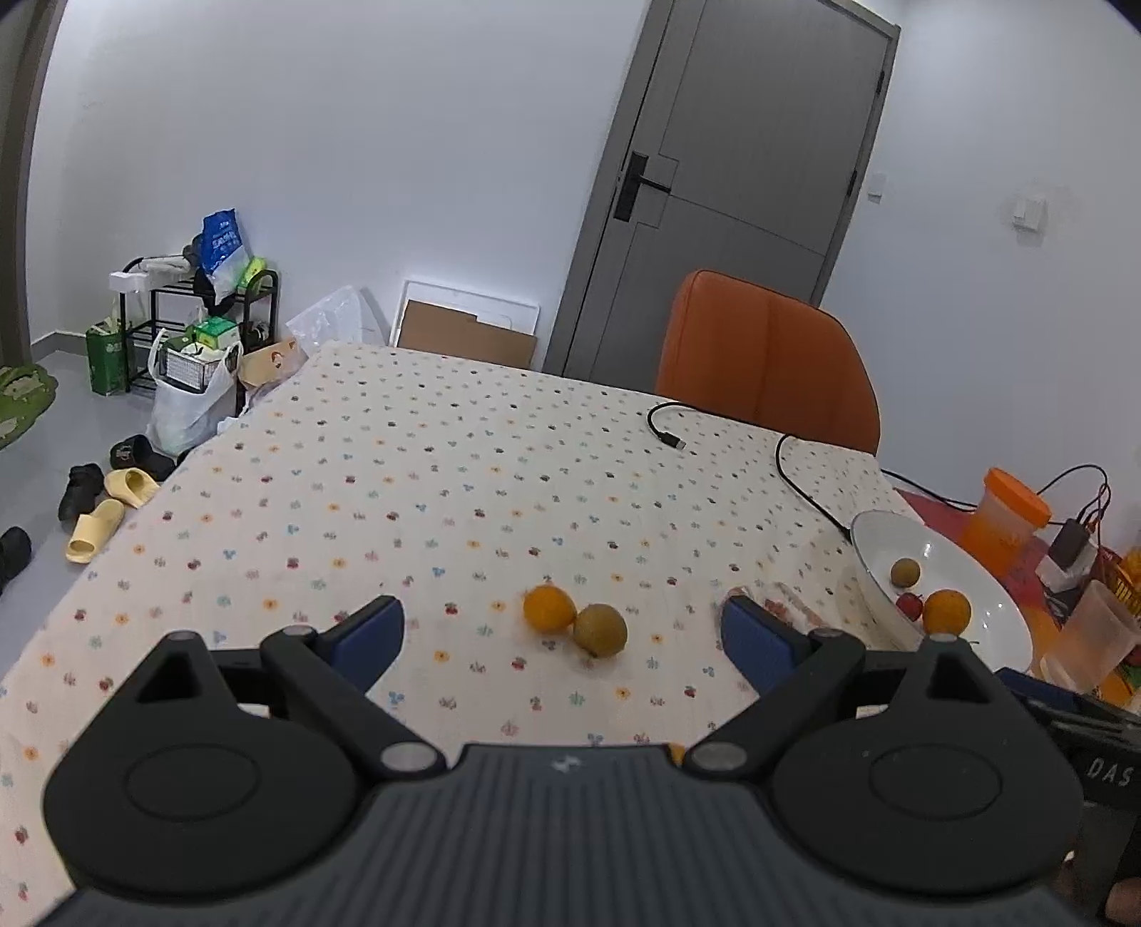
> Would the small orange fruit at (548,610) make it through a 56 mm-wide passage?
yes
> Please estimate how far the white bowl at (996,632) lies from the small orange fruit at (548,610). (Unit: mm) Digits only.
405
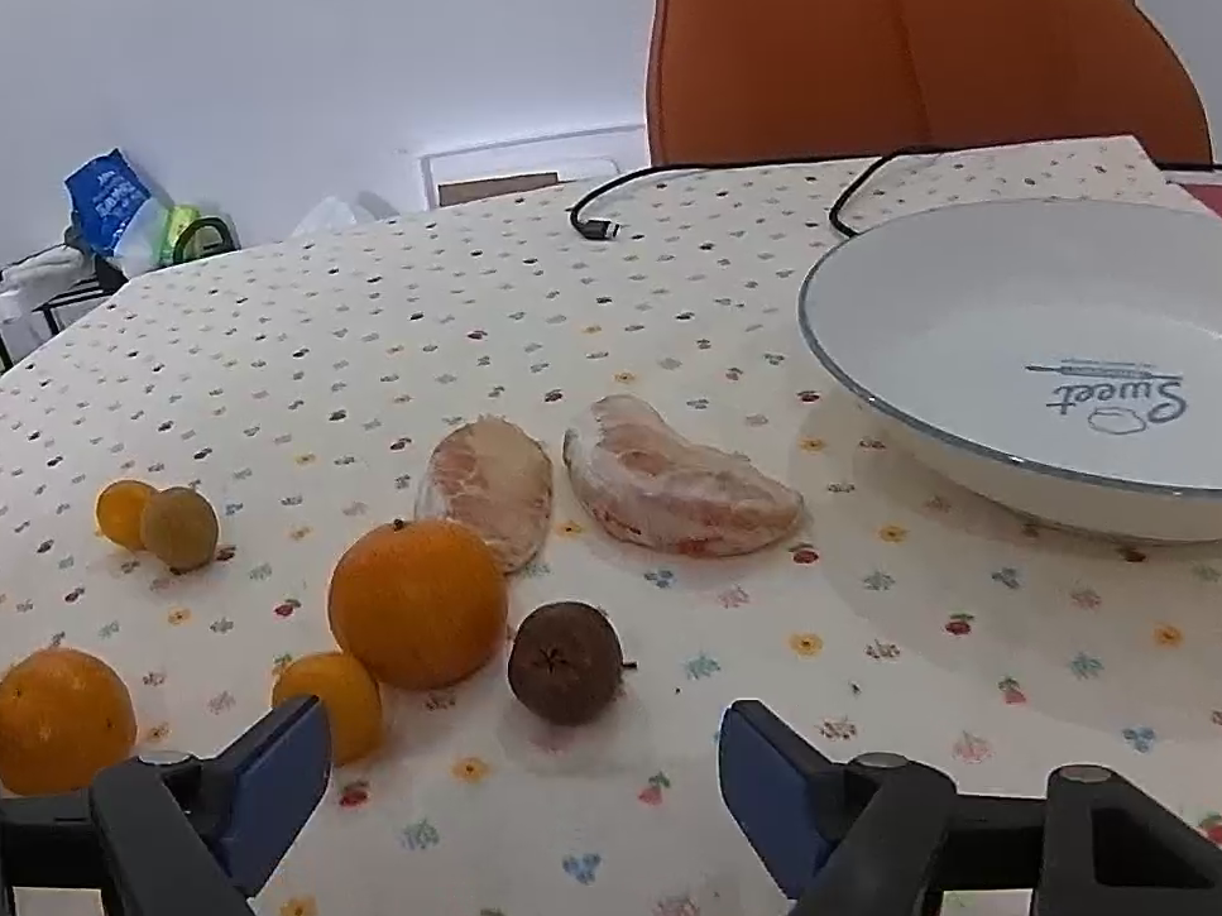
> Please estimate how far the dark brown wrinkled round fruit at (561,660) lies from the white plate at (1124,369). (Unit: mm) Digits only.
222
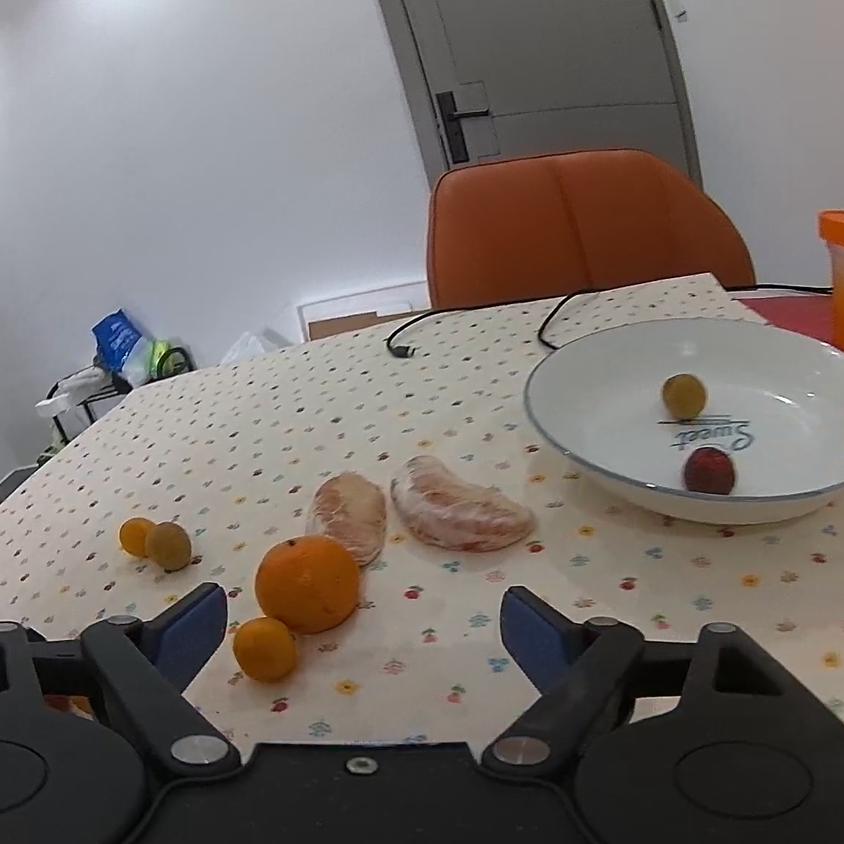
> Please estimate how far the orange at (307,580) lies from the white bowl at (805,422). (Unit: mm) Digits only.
281
